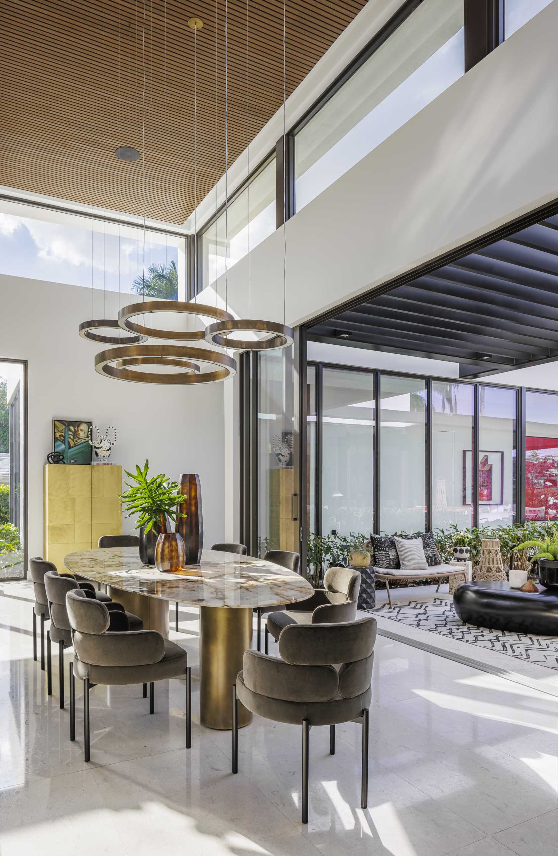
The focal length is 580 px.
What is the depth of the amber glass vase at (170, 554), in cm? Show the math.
Edges: (170, 532), (170, 572)
Physical size ≈ 26.1 cm
Size in the image = 572 - 532 = 40 px
Depth = focal length * physical size / size in the image = 580 * 26.1 / 40 = 378.4 cm
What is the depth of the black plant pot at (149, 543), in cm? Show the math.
Edges: (151, 529), (148, 565)
Physical size ≈ 25.3 cm
Size in the image = sqrt((151 - 148)^2 + (565 - 529)^2) = 36 px
Depth = focal length * physical size / size in the image = 580 * 25.3 / 36 = 407.6 cm
